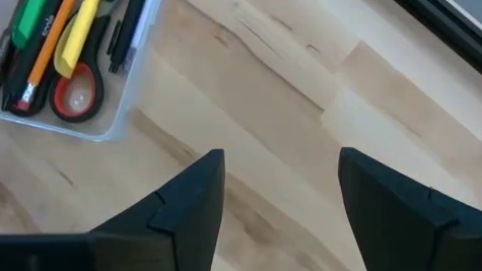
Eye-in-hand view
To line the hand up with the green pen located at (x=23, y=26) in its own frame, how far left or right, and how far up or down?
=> 18.9 cm to the left, 2.9 cm up
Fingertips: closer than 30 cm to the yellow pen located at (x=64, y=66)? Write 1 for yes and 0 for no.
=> 1
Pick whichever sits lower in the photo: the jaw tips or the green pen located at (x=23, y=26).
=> the jaw tips
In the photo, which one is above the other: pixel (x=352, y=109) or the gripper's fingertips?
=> pixel (x=352, y=109)
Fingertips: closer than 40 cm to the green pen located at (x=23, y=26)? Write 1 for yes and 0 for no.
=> 1
